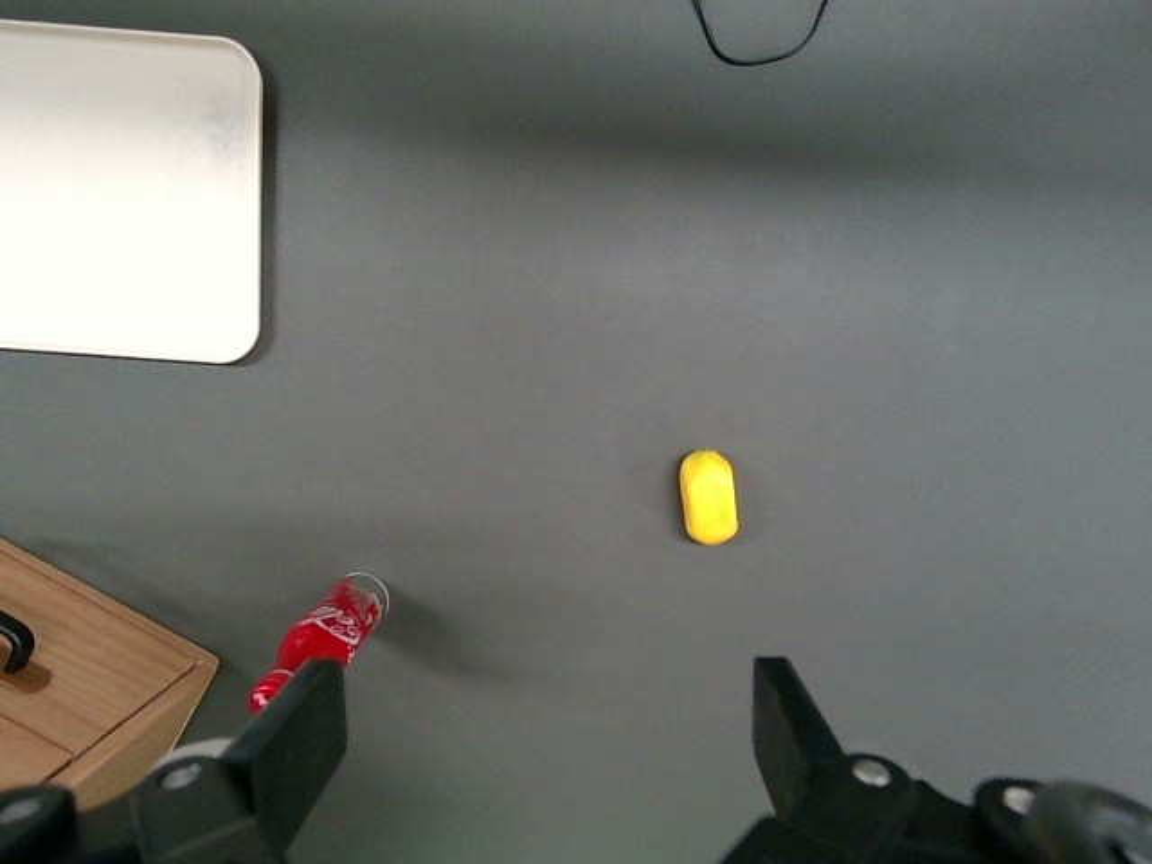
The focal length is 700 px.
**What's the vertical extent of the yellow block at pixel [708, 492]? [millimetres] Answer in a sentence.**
Its top is 50 mm up.

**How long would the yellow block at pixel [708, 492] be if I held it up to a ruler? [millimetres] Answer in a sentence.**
That's around 81 mm.

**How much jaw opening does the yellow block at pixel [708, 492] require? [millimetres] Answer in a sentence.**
I'd put it at 43 mm.

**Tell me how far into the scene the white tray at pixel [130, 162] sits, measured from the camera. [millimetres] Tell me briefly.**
583 mm.

